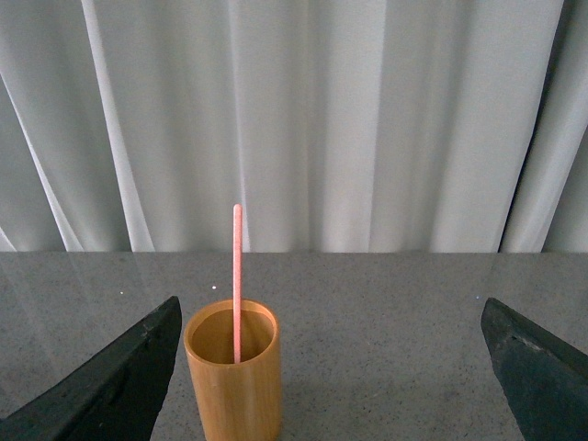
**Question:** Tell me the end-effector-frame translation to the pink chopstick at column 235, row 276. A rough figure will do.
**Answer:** left 6 centimetres, down 14 centimetres, forward 19 centimetres

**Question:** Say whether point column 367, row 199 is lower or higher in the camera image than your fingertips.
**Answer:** higher

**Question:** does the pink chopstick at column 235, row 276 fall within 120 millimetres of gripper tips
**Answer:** no

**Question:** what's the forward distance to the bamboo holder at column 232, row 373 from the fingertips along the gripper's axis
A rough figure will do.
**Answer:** 11 centimetres

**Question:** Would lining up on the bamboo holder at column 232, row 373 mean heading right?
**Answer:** no

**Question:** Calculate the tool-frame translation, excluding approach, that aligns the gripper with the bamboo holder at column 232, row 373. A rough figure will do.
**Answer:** left 6 centimetres, down 17 centimetres

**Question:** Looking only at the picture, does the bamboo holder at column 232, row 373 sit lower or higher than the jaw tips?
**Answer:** lower

